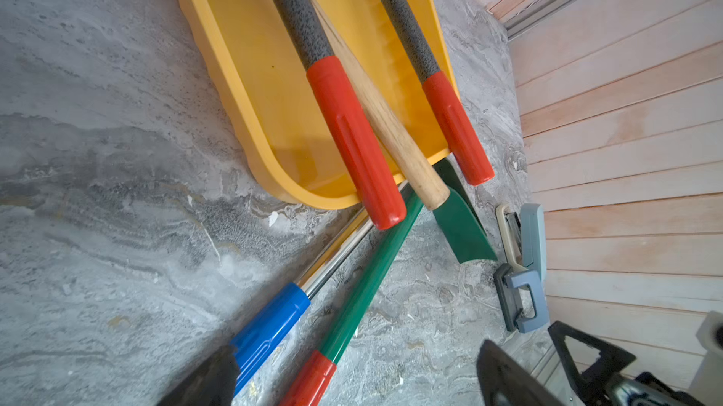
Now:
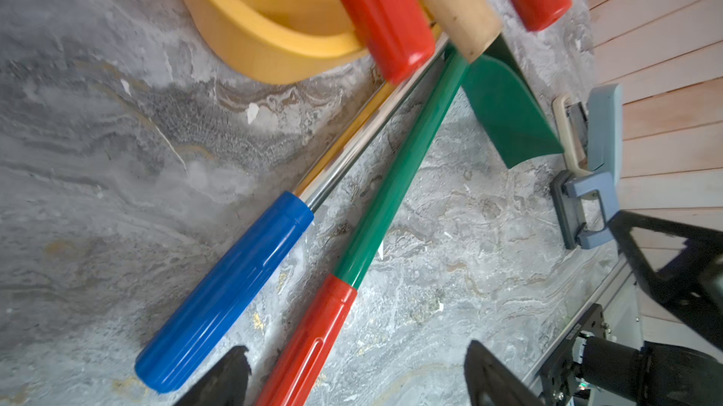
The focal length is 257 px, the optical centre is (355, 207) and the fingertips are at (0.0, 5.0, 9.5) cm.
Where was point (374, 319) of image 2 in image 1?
[345, 390]
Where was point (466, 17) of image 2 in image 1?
[427, 187]
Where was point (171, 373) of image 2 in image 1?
out of view
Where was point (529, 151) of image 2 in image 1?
[475, 255]
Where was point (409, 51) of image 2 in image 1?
[390, 215]
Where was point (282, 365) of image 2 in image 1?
out of view
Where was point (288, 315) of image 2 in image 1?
[277, 384]
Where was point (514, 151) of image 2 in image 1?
[464, 253]
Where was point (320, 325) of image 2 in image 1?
[305, 394]
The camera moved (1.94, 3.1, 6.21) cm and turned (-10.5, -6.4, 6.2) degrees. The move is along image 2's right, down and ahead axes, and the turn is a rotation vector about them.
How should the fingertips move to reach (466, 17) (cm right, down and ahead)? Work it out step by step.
Match in image 1: (427, 187)
Lens distortion: small, but non-square pixels can throw off triangulation
Estimated depth ≈ 12.9 cm
Right of the camera ≈ 5.6 cm
Down from the camera ≈ -9.0 cm
From the fingertips = (right, down, depth) - fingertips = (5.6, -9.0, 12.9) - (0.0, 5.0, 9.5) = (5.6, -14.0, 3.4) cm
Between the fingers? no
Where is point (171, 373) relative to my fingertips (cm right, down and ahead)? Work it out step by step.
Match in image 1: out of view, so can't triangulate
Estimated depth ≈ 12.2 cm
Right of the camera ≈ -8.8 cm
Down from the camera ≈ 7.4 cm
From the fingertips = (right, down, depth) - fingertips = (-8.8, 7.4, 12.2) - (0.0, 5.0, 9.5) = (-8.8, 2.4, 2.7) cm
Between the fingers? no
